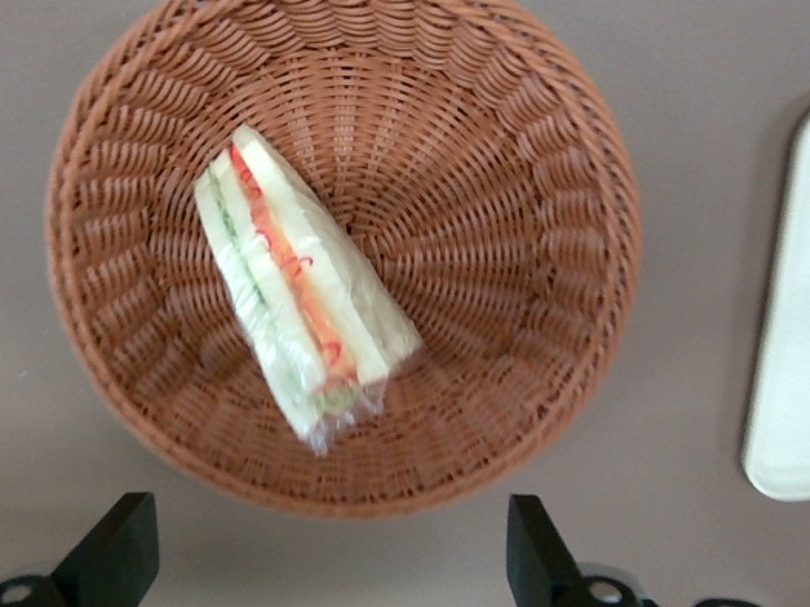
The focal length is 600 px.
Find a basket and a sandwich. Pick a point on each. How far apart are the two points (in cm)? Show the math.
Basket: at (532, 117), depth ≈ 29.4 cm
Sandwich: at (299, 284), depth ≈ 25.8 cm
Offset in the image plane ≈ 13.8 cm
Depth offset = 29.4 - 25.8 = 3.6 cm
Total distance = sqrt(offset in the image plane^2 + depth offset^2) = sqrt(13.8^2 + 3.6^2) = 14.3 cm
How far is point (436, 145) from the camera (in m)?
0.322
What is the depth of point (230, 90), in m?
0.311
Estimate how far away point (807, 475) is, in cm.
40.9
